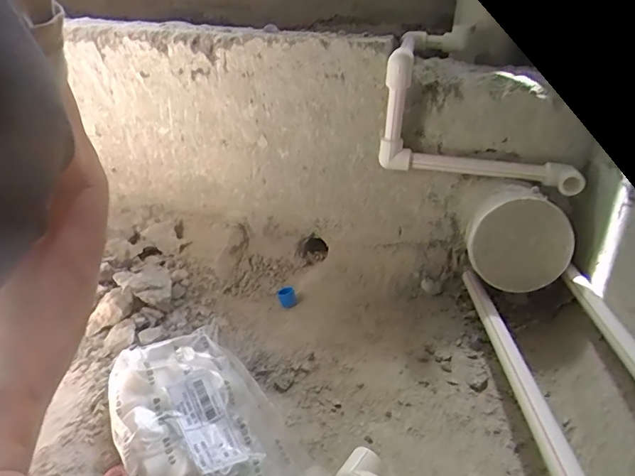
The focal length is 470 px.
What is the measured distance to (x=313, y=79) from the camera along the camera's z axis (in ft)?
2.060

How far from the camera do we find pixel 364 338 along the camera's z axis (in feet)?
1.849

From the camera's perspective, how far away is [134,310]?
57.8 centimetres

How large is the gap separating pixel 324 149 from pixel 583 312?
0.385 meters

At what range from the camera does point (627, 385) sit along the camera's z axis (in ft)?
1.406

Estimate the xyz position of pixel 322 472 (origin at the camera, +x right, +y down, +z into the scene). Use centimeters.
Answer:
(0.4, 18.4, 36.5)

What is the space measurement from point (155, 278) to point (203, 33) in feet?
1.116

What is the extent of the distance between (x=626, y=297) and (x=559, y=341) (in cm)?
10.1

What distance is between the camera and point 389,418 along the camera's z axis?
0.461 m

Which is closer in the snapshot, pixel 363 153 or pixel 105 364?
pixel 105 364

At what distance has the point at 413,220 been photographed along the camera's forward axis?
678 millimetres

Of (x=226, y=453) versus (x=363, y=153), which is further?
(x=363, y=153)

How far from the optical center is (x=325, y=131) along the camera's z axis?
0.656m

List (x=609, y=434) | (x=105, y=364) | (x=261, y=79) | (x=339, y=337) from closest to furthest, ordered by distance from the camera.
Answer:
(x=609, y=434)
(x=105, y=364)
(x=339, y=337)
(x=261, y=79)

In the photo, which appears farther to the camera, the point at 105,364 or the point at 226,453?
the point at 105,364

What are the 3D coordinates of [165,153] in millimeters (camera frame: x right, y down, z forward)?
(-232, -129, 709)

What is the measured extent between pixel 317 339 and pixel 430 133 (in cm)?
33.1

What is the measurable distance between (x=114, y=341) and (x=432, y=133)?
0.495m

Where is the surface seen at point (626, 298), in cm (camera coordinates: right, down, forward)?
(29.6, 5.7, 44.6)

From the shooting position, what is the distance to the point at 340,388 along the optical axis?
497 mm

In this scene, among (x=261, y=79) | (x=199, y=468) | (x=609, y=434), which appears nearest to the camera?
(x=199, y=468)

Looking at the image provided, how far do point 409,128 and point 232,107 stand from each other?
0.252 metres

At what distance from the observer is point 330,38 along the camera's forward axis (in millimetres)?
616
